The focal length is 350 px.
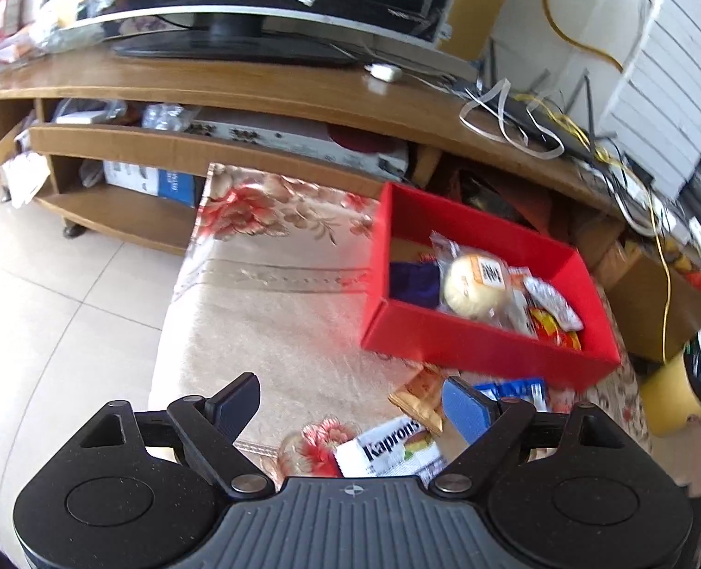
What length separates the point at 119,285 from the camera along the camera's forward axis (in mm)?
567

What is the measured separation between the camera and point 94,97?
325 millimetres

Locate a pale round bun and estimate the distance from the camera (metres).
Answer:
(472, 282), 0.276 metres

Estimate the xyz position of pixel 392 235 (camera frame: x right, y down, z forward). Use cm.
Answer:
(5.1, -6.1, 42.1)

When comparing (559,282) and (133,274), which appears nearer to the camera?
(559,282)

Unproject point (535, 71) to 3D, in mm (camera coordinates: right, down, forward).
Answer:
(429, -504, 610)

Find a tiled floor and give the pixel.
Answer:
[53, 289]

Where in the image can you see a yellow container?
(668, 391)

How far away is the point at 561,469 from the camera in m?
0.06

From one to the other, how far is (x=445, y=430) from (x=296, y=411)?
12.7 centimetres

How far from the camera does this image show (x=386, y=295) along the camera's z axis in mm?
257

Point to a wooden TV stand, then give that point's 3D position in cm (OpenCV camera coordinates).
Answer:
[262, 96], at (-9.7, -20.9, 33.4)

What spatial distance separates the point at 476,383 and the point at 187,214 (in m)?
0.53

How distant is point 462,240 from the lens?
16.46 inches

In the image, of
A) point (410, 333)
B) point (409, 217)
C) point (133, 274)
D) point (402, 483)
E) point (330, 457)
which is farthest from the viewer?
point (133, 274)

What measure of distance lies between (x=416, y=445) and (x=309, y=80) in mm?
448

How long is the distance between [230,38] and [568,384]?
76.8cm

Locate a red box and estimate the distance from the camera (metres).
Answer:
(483,346), 0.279 metres

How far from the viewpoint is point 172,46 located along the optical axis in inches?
17.41

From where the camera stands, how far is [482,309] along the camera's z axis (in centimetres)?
27.5

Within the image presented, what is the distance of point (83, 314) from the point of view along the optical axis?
0.51 meters

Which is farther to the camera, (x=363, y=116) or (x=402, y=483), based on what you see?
(x=363, y=116)
